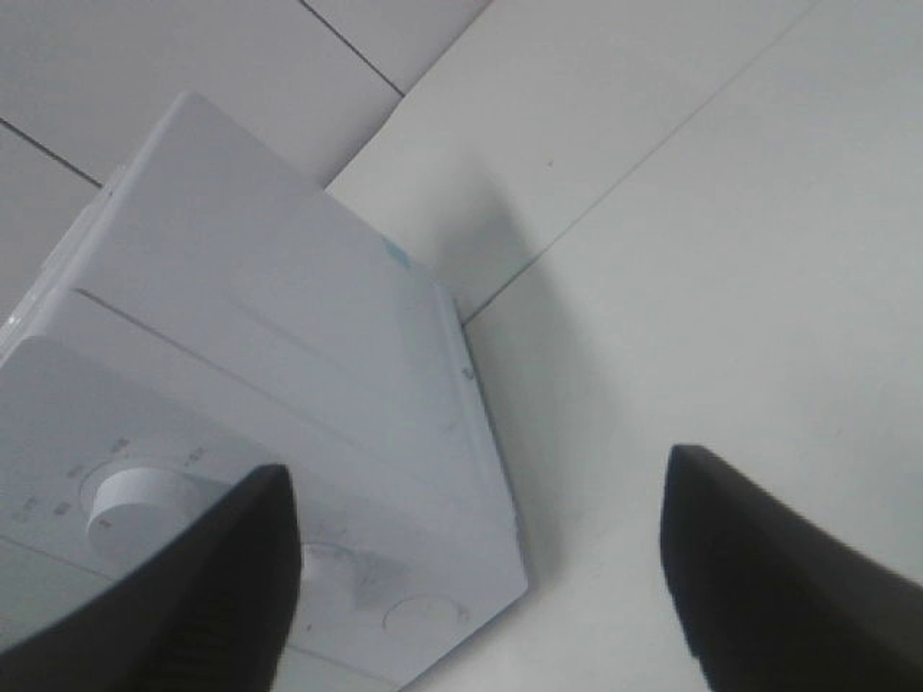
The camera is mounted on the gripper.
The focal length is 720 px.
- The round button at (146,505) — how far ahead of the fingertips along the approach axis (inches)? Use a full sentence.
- In the gripper's forward direction, the gap from the tips to the round button at (146,505) measures 4 in.
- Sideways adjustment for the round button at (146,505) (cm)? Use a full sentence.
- With respect to the gripper tips, the lateral displacement of the round button at (146,505) is 11 cm left.
